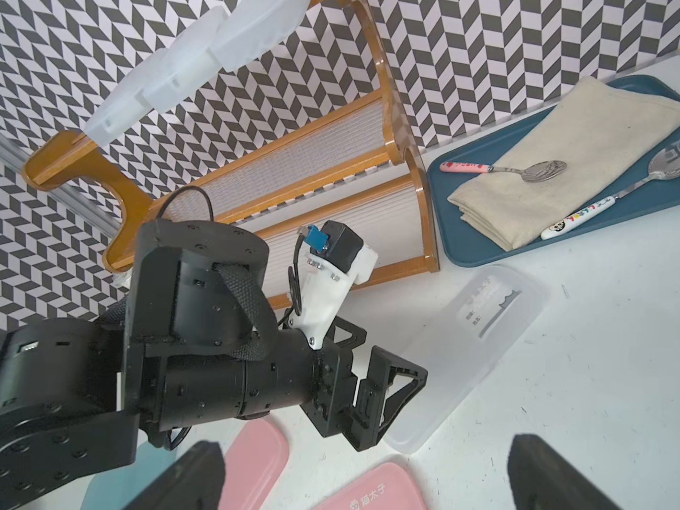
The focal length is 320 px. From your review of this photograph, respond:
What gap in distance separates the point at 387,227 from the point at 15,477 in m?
0.413

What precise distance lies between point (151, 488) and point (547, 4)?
59.3 centimetres

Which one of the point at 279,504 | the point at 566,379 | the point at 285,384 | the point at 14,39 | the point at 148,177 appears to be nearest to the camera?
the point at 285,384

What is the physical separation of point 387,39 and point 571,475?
528 mm

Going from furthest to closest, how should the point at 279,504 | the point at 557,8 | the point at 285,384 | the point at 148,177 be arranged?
the point at 148,177 > the point at 557,8 > the point at 279,504 > the point at 285,384

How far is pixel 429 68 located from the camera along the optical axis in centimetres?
49.4

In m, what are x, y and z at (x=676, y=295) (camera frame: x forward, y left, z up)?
(0.288, -0.300, -0.034)

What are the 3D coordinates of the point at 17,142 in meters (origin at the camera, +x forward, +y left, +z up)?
(0.651, 0.655, 0.213)

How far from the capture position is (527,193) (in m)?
0.384

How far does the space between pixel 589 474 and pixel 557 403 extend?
51mm

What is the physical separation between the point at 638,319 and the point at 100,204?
0.992 m

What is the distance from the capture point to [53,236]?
73.1cm

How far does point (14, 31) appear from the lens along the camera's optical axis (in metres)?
0.504

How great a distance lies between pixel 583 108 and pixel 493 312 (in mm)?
284

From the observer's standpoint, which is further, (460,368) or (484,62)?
(484,62)

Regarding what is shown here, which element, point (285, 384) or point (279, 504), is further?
point (279, 504)

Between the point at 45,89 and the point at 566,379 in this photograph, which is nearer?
the point at 566,379

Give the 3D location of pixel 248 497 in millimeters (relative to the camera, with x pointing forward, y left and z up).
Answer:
(342, 99, -246)

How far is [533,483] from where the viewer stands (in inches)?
2.95

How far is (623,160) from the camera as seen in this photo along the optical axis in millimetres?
363

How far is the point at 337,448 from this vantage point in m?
0.335

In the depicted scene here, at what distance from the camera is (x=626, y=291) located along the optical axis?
30.6cm

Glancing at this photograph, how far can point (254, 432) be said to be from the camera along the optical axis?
14.99 inches
